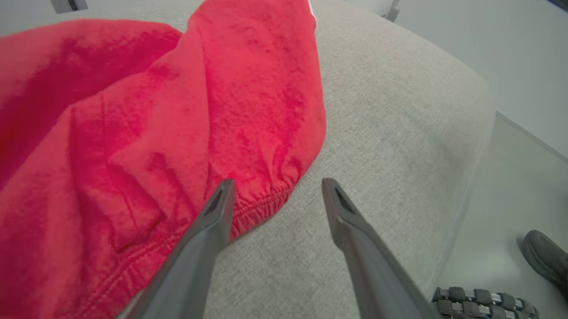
What is the depth value of the point at (281, 224)? A rough figure will do. 14 cm from the camera.
closer to camera: the point at (447, 33) or the point at (381, 124)? It looks like the point at (381, 124) is nearer.
Is the point at (290, 257) more distant from the camera than 6.1 cm? yes
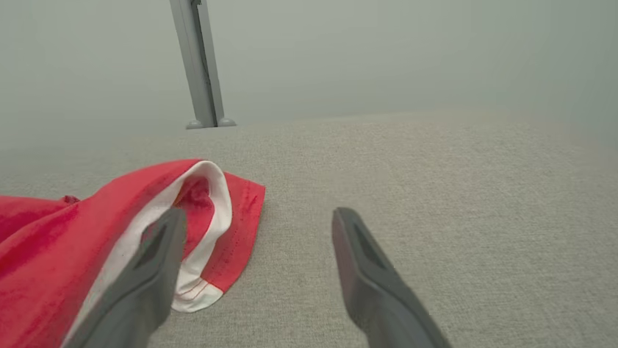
What is the depth value of the garment at (2, 281)? A rough figure will do. 18 cm from the camera.
closer to camera: the point at (77, 177) or the point at (499, 45)? It looks like the point at (77, 177) is nearer.
Is the point at (124, 293) more distant from the camera than 4 cm? yes
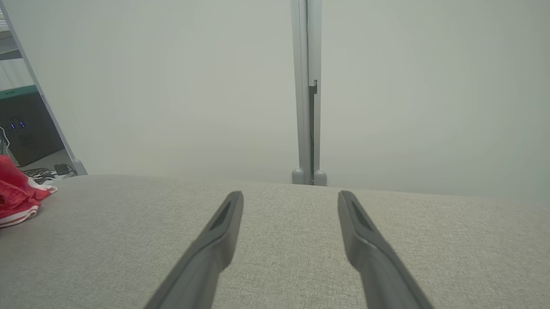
What is the depth value of the point at (45, 209)? A rough figure will do. 40 cm from the camera.
closer to camera: the point at (535, 22) or the point at (495, 177)? It looks like the point at (535, 22) is nearer.
Is the point at (69, 219) more distant from the camera than 80 cm? no
